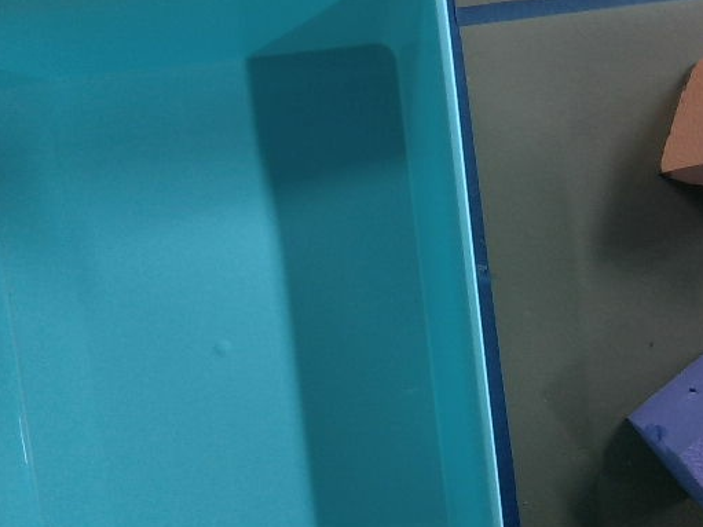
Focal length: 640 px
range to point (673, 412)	32.7 centimeters
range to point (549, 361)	34.9 centimeters
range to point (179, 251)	34.4 centimeters
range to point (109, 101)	33.9 centimeters
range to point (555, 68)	33.8 centimeters
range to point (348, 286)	34.5 centimeters
